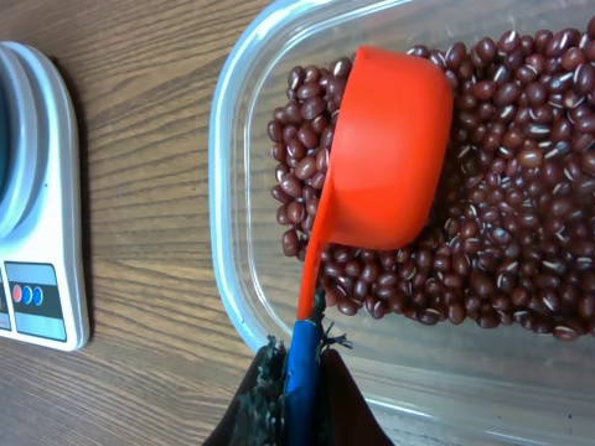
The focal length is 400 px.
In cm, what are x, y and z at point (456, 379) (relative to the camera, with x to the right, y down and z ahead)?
(6.5, 6.4, 16.2)

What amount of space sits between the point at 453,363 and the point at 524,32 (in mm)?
132

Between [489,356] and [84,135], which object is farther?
[84,135]

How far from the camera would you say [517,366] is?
0.15 m

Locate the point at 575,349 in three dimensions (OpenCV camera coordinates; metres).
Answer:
(0.100, 0.046, 0.141)

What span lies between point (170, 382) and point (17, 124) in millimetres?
186

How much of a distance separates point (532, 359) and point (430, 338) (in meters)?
0.04

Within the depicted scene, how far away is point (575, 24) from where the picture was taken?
138 mm

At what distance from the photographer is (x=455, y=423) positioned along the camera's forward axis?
16.2cm

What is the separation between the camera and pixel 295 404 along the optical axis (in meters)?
0.07

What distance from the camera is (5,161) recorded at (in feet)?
0.84

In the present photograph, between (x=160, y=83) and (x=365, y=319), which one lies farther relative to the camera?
(x=160, y=83)

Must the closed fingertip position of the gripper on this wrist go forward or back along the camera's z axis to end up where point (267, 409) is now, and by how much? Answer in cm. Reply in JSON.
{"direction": "back", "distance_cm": 3.1}

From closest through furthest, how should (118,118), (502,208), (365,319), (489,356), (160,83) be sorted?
1. (502,208)
2. (489,356)
3. (365,319)
4. (160,83)
5. (118,118)

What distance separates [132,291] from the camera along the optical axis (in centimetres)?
26.5

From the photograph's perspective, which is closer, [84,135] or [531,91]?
[531,91]

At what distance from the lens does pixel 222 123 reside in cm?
12.5

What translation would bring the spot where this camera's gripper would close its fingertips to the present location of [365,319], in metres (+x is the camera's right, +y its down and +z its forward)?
(0.028, 0.009, 0.087)

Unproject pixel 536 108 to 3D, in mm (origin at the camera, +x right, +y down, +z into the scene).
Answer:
(73, -35, 120)

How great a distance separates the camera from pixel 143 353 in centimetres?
26.0

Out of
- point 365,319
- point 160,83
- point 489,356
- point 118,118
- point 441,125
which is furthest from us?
point 118,118

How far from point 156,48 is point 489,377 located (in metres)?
0.25

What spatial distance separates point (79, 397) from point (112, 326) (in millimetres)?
69

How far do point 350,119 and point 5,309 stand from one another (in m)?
0.33

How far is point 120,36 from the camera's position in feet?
0.87

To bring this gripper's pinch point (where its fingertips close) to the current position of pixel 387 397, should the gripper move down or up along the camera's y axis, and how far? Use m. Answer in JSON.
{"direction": "down", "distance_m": 0.043}

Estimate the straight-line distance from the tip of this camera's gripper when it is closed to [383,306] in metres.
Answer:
0.06
